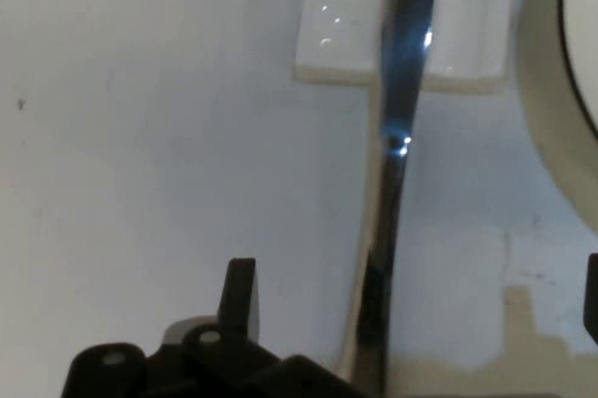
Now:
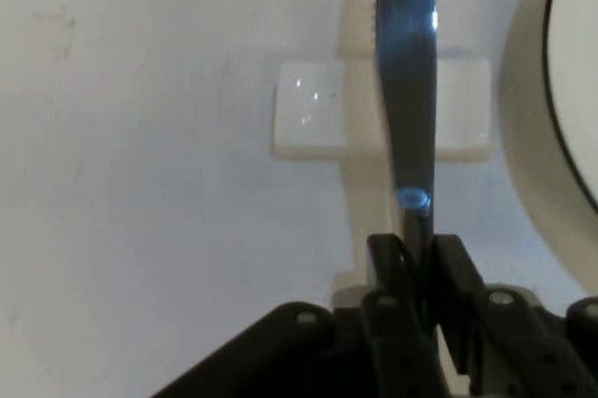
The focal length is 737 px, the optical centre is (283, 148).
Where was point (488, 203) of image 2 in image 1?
[496, 134]
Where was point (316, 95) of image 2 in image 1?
[338, 21]
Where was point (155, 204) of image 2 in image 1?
[180, 118]
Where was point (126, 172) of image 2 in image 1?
[154, 87]
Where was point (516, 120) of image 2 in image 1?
[531, 57]
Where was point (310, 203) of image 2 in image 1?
[325, 125]
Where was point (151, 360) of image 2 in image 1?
[166, 261]
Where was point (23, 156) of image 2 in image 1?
[59, 66]
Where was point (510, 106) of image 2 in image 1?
[526, 43]
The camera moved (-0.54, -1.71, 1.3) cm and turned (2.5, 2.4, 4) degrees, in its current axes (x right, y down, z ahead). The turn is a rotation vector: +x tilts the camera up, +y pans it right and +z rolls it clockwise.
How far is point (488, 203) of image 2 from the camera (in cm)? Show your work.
Match in image 1: (496, 134)
Lens distortion: small
Without the rotation = (496, 134) rotated by (-2.5, -2.4, -4) degrees = (463, 153)
Disparity in y = 153 − 203 = -50 px
Pixels from centre = 153 − 148 = 5 px
Depth = (focal length × move down − pixels from centre × move ahead) / disparity = (737 × (-1.71) − 5 × 1.3) / (-50) = (-1260.27 − 6.5) / (-50) = -1266.77 / (-50) = 25.3 cm
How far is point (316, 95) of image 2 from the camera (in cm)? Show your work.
Match in image 1: (338, 21)
Lens distortion: small
Without the rotation = (338, 21) rotated by (-2.5, -2.4, -4) degrees = (299, 52)
Disparity in y = 52 − 95 = -43 px
Pixels from centre = 52 − 148 = -96 px
Depth = (focal length × move down − pixels from centre × move ahead) / disparity = (737 × (-1.71) − (-96) × 1.3) / (-43) = (-1260.27 − (-124.8)) / (-43) = -1135.47 / (-43) = 26.4 cm
